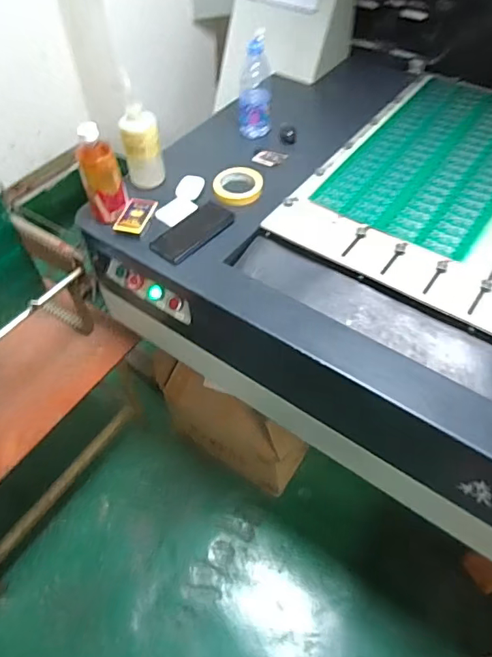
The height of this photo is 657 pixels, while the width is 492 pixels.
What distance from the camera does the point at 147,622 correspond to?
1.305 meters

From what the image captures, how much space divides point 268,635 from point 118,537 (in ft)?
1.656

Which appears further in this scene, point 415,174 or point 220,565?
point 220,565

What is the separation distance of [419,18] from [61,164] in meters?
1.243

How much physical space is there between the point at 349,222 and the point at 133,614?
3.720 feet

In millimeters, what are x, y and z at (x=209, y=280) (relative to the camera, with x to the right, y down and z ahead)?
(-65, -87, 899)

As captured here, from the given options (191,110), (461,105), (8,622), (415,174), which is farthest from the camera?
(191,110)

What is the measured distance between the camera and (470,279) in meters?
0.858

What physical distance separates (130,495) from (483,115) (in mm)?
1430

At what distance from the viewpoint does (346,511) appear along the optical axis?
143.3 cm

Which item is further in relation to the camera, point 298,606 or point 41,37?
point 41,37

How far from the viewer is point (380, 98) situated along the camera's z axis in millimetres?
1231

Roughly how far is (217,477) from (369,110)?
113.1 centimetres

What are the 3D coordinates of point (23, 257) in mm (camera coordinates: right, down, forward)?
(-546, -174, 1223)

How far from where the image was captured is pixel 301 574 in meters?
1.371

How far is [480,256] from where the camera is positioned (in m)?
0.891

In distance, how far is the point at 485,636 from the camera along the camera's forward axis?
1.209m

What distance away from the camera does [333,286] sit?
2.930 ft

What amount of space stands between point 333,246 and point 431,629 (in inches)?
39.95

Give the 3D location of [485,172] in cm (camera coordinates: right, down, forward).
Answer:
(50.8, -33.1, 105.3)

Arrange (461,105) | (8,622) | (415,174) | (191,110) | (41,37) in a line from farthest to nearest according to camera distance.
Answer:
(191,110)
(41,37)
(8,622)
(461,105)
(415,174)

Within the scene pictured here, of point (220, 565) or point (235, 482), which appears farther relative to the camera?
point (235, 482)

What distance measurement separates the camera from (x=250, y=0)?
1351 millimetres
